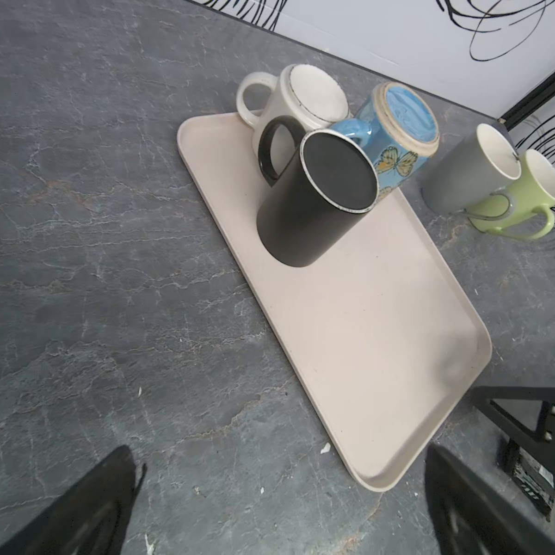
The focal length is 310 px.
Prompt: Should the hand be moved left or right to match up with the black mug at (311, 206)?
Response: I'd say right.

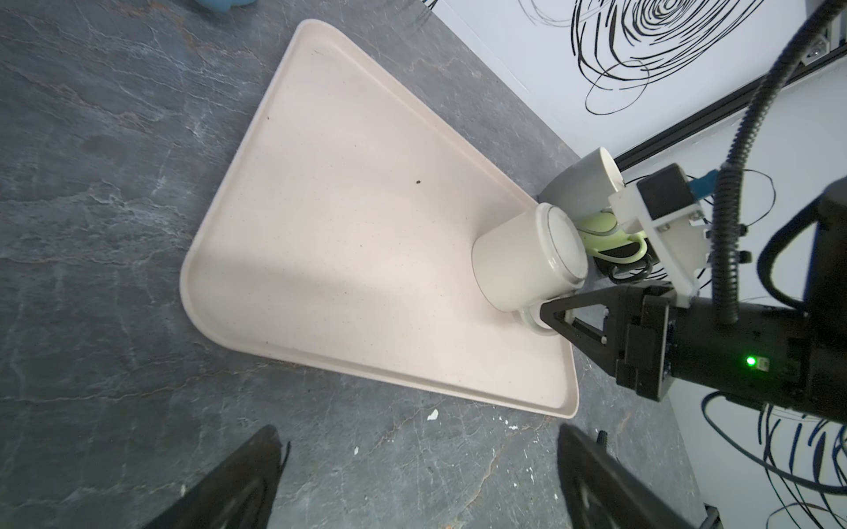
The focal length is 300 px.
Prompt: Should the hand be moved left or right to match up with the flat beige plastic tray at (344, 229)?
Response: I'd say left.

